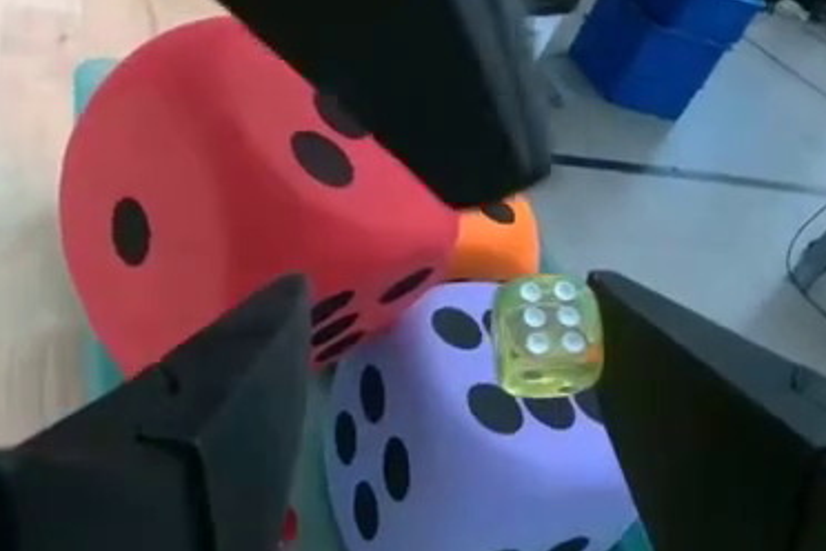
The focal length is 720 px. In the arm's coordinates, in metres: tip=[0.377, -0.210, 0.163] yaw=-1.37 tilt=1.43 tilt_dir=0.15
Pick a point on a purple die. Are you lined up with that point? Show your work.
Purple die: pixel (429, 429)
Going straight down, the gripper lands at: (447, 305)
Offset right in the image ≈ 0.035 m, ignoring height (the point only appears left of the landing spot because of the viewpoint)
Offset up in the image ≈ 0.056 m, ignoring height (the point only appears below the landing spot because of the viewpoint)
Image right, in the arm's axes = (cos(yaw), sin(yaw)) = (cos(-1.37), sin(-1.37)) = (0.199, -0.980)
Image up, in the arm's axes = (-sin(yaw), cos(yaw)) = (0.980, 0.199)
Move = offset right · image right + offset up · image up = 0.035 · (0.199, -0.980) + 0.056 · (0.980, 0.199) = (0.062, -0.023) m
Target = tip + move = (0.377, -0.210) + (0.062, -0.023) = (0.439, -0.233) m
Length of the move = √(0.062² + (-0.023)²) = 0.066 m
Lined up (within 0.02 m)? 0.066 ≥ 0.02, so no
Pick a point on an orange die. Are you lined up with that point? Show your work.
Orange die: pixel (496, 241)
Going straight down, the gripper lands at: (447, 305)
Offset right in the image ≈ 0.061 m
Offset up in the image ≈ 0.145 m
Image right, in the arm's axes = (cos(yaw), sin(yaw)) = (cos(-1.37), sin(-1.37)) = (0.199, -0.980)
Image up, in the arm's axes = (-sin(yaw), cos(yaw)) = (0.980, 0.199)
Move = offset right · image right + offset up · image up = 0.061 · (0.199, -0.980) + 0.145 · (0.980, 0.199) = (0.154, -0.031) m
Target = tip + move = (0.377, -0.210) + (0.154, -0.031) = (0.531, -0.241) m
Length of the move = √(0.154² + (-0.031)²) = 0.157 m
Lined up (within 0.02 m)? 0.157 ≥ 0.02, so no
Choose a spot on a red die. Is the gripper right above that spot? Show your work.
Red die: pixel (229, 223)
Going straight down, the gripper lands at: (447, 305)
Offset right in the image ≈ -0.035 m
Offset up in the image ≈ 0.046 m
Image right, in the arm's axes = (cos(yaw), sin(yaw)) = (cos(-1.37), sin(-1.37)) = (0.199, -0.980)
Image up, in the arm's axes = (-sin(yaw), cos(yaw)) = (0.980, 0.199)
Move = offset right · image right + offset up · image up = -0.035 · (0.199, -0.980) + 0.046 · (0.980, 0.199) = (0.038, 0.043) m
Target = tip + move = (0.377, -0.210) + (0.038, 0.043) = (0.415, -0.167) m
Length of the move = √(0.038² + 0.043²) = 0.057 m
Lined up (within 0.02 m)? 0.057 ≥ 0.02, so no
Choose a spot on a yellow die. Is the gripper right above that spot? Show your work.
Yellow die: pixel (549, 334)
Going straight down, the gripper lands at: (447, 305)
Offset right in the image ≈ 0.014 m
Offset up in the image ≈ -0.004 m
Image right, in the arm's axes = (cos(yaw), sin(yaw)) = (cos(-1.37), sin(-1.37)) = (0.199, -0.980)
Image up, in the arm's axes = (-sin(yaw), cos(yaw)) = (0.980, 0.199)
Move = offset right · image right + offset up · image up = 0.014 · (0.199, -0.980) + (-0.004) · (0.980, 0.199) = (-0.001, -0.015) m
Target = tip + move = (0.377, -0.210) + (-0.001, -0.015) = (0.376, -0.225) m
Length of the move = √((-0.001)² + (-0.015)²) = 0.015 m
Lined up (within 0.02 m)? 0.015 < 0.02, so yes
